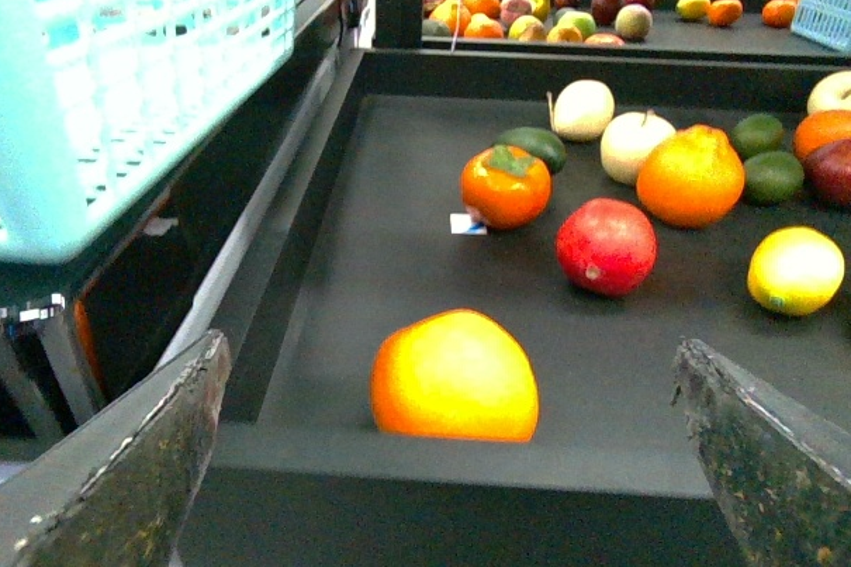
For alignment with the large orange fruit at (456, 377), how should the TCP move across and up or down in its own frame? Right by 2.2 cm / down by 15.0 cm
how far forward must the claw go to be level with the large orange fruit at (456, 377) Approx. 14.8 cm
